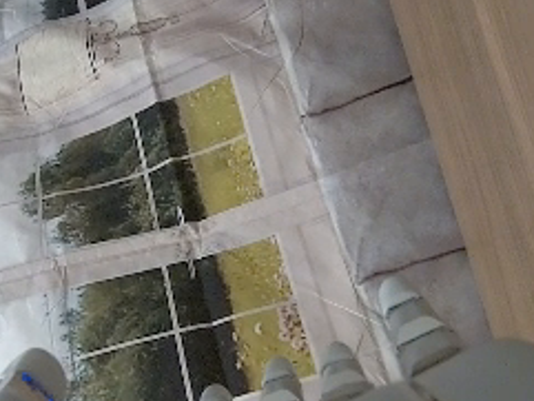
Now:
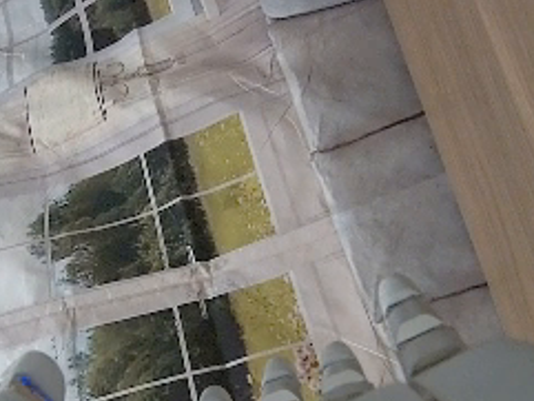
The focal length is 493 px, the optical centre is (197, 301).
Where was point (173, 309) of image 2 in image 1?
[162, 268]
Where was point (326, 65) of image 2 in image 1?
[318, 27]
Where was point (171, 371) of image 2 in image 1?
[160, 327]
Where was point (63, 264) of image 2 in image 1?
[54, 223]
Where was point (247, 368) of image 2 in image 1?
[233, 326]
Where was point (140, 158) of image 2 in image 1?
[131, 118]
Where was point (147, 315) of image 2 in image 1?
[136, 274]
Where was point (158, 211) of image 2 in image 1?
[149, 172]
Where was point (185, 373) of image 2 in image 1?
[172, 330]
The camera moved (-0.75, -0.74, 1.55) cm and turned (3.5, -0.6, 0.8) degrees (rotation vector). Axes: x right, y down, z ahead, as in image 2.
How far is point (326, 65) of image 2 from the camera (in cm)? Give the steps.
Match in image 1: (318, 27)
Lens distortion: small, but non-square pixels can throw off triangulation
Depth by eye ~ 57.0 cm
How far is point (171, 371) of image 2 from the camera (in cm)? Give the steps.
Match in image 1: (160, 327)
Lens distortion: small, but non-square pixels can throw off triangulation
Depth by eye ~ 48.9 cm
